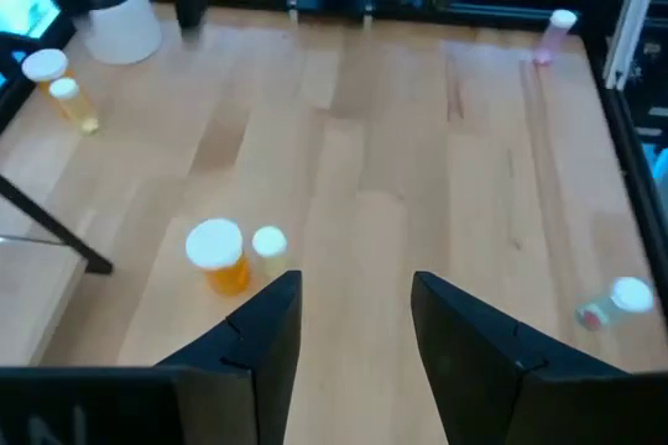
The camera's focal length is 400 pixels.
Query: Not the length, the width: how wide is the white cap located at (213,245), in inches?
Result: 1.7
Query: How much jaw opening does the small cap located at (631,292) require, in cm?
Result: 2.9
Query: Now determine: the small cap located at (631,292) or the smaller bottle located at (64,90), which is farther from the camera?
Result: smaller bottle
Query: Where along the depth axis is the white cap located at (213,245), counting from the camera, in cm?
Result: 31.6
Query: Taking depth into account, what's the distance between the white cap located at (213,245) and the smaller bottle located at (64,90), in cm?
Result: 26.6
